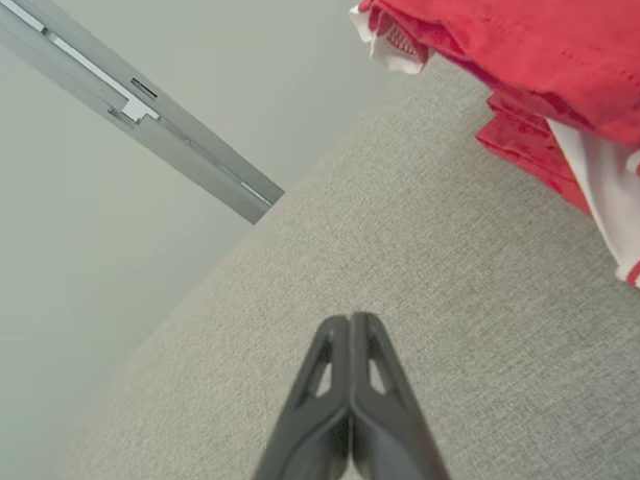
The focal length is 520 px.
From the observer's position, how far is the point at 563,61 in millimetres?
136

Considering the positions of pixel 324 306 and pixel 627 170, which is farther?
pixel 324 306

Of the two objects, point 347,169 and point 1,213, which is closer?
point 347,169

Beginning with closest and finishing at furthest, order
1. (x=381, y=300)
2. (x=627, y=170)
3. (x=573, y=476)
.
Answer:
(x=573, y=476) < (x=627, y=170) < (x=381, y=300)

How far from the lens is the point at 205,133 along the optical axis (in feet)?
2.413

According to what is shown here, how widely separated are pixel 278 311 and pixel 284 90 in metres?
0.478

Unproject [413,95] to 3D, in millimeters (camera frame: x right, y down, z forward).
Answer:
(65, -98, 361)

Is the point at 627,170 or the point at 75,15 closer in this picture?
the point at 627,170

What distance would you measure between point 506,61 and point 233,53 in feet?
1.950

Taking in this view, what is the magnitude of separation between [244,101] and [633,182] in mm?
613

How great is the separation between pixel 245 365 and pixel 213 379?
0.034 metres

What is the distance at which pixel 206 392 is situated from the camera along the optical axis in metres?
0.322

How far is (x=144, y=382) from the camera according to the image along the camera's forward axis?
1.386ft

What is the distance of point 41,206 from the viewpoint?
74.5 centimetres

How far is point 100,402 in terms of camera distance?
498 mm

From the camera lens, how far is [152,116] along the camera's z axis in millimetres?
712

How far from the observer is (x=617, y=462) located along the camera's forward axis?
0.138 meters

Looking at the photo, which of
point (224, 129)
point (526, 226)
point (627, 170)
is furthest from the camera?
point (224, 129)

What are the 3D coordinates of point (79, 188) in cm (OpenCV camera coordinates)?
(-33.6, -7.1, 74.1)

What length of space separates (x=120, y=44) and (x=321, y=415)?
690 mm

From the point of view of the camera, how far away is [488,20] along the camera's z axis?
0.161 metres

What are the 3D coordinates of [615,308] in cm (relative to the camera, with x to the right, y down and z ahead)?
(9.7, 2.2, 16.3)

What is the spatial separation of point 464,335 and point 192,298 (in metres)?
0.326
